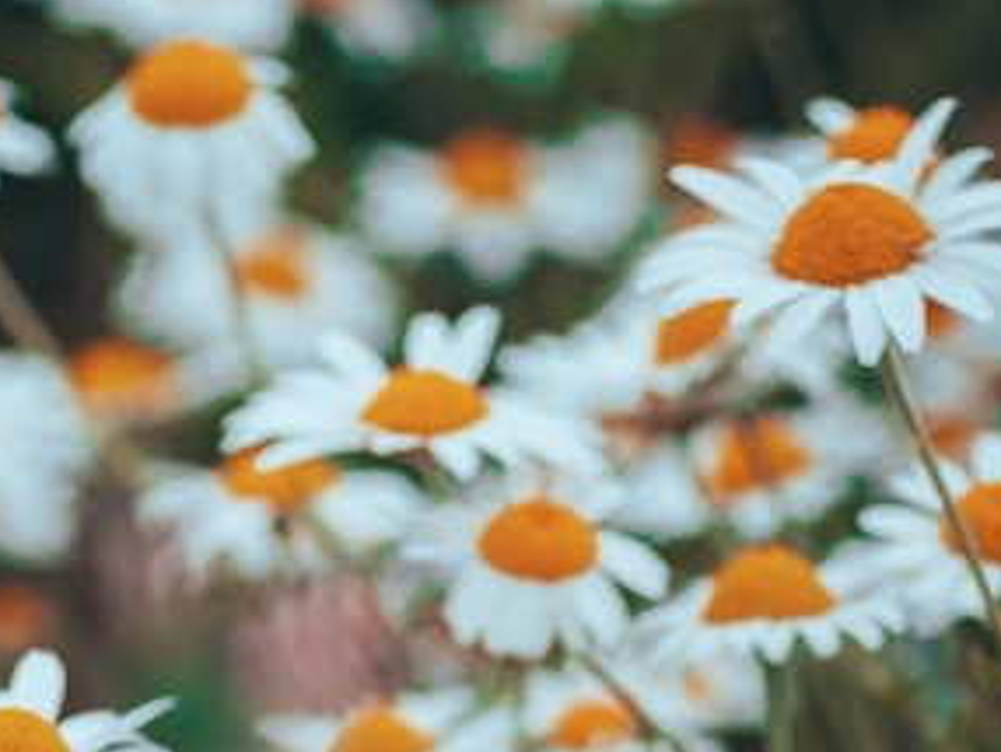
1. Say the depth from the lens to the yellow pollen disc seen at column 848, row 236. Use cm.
Roughly 39.9 centimetres.
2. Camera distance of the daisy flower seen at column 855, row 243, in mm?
Roughly 399 millimetres.
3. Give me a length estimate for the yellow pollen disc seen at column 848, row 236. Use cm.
Roughly 1.6 centimetres.
